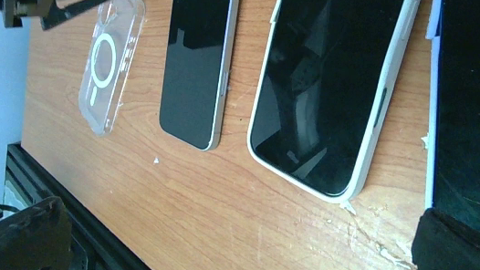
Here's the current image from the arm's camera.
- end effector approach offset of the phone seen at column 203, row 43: 6.9in
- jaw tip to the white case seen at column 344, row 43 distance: 4.3in
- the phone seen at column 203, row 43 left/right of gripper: Left
